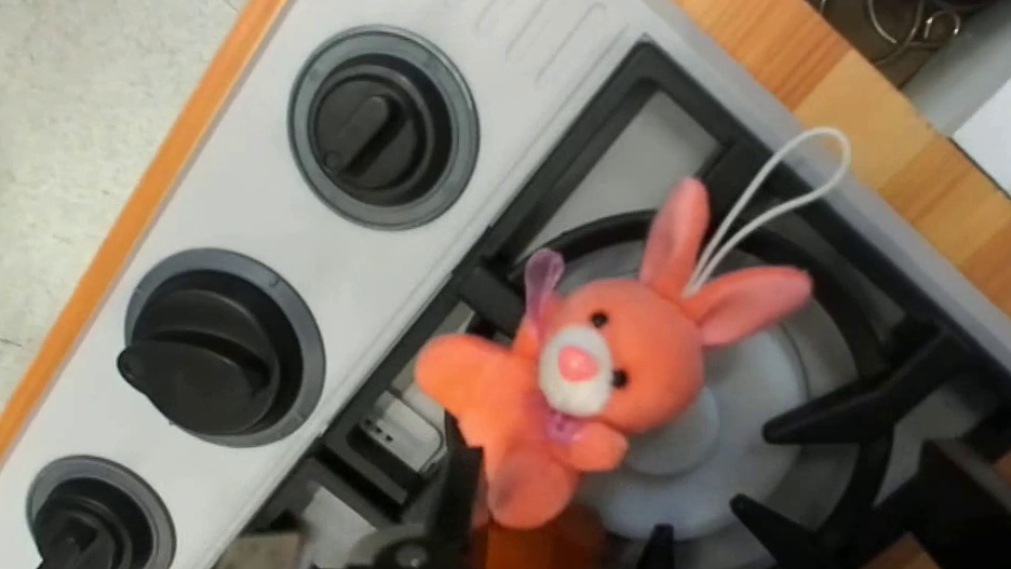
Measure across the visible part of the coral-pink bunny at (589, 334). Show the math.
Actual size ≈ 4.6 cm
Opposite edges: (529, 262), (664, 424)
Size in pixels = √((664 − 529)² + (424 − 262)²) = 211 px
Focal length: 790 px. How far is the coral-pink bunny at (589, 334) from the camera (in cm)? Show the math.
Depth = focal length × actual size ÷ size in pixels = 790 × 4.6 ÷ 211 = 17.2 cm
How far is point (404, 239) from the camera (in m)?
0.206
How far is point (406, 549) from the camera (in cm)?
11.4
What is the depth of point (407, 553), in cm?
11.3
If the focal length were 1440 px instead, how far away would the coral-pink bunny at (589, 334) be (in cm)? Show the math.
Depth = focal length × actual size ÷ size in pixels = 1440 × 4.6 ÷ 211 = 31.4 cm
